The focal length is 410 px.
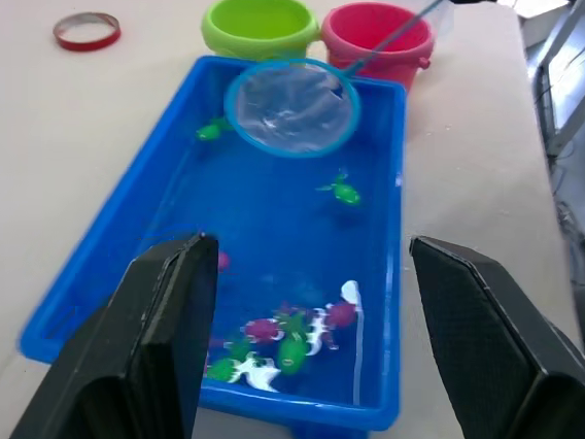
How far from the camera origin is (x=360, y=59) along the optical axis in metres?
0.367

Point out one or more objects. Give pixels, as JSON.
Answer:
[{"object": "pink bucket", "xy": [377, 34]}]

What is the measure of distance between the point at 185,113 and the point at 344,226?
167mm

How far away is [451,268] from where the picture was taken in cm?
7.6

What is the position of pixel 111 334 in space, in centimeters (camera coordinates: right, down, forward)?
(-2.6, 1.7, 5.9)

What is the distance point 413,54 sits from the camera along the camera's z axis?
369 millimetres

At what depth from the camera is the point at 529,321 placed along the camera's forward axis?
61mm

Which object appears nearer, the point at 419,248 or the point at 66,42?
the point at 419,248

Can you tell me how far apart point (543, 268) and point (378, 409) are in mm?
229

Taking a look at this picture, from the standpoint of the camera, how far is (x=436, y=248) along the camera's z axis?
84 mm

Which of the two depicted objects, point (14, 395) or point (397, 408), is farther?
point (14, 395)

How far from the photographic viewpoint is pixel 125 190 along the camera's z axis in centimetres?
27.9

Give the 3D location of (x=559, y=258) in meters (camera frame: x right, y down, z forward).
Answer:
(0.233, 0.034, 0.341)

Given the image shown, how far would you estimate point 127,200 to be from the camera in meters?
0.278

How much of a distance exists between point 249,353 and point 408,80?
0.992ft

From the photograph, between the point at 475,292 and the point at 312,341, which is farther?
the point at 312,341

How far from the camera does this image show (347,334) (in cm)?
26.6

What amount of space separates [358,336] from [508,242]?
0.178 meters
